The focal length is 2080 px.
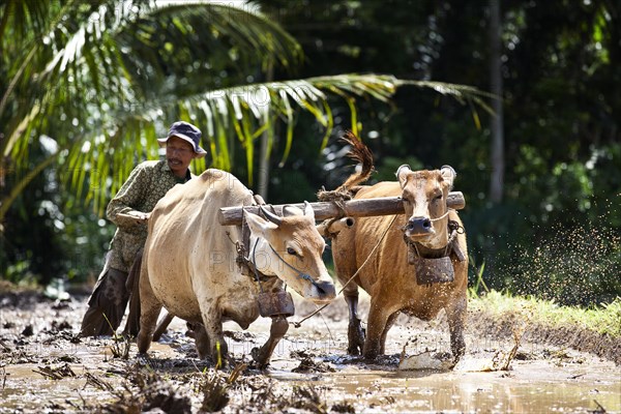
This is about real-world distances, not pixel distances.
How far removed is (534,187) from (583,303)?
14.0 meters

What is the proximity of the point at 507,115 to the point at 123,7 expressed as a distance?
13.2 metres

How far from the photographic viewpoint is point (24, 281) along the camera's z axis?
31109 mm

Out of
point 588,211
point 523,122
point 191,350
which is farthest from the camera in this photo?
point 523,122

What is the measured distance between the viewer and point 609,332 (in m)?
15.8

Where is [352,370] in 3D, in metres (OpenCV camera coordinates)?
(0.30, 1.16, 14.81)

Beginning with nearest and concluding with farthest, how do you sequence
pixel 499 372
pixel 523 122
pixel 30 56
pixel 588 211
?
pixel 499 372, pixel 30 56, pixel 588 211, pixel 523 122

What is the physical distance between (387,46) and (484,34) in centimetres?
170

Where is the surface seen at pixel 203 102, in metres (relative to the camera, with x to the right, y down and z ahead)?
(-1.17, -1.14, 22.80)

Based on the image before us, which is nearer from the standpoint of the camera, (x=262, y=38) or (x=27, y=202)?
(x=262, y=38)

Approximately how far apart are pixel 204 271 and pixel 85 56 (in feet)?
27.6

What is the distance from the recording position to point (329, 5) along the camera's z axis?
1373 inches

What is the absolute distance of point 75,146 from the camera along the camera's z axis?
22406 mm

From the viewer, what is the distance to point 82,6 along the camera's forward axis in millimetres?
24500

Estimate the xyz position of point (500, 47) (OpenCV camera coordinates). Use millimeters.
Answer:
(3007, -2532, 33000)

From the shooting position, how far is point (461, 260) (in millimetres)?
14773

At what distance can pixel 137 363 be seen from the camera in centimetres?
1294

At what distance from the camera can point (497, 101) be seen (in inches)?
1261

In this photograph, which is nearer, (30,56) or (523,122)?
(30,56)

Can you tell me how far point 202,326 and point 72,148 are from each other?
24.8ft

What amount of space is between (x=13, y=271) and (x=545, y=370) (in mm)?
18072

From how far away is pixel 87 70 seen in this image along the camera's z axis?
26.8m
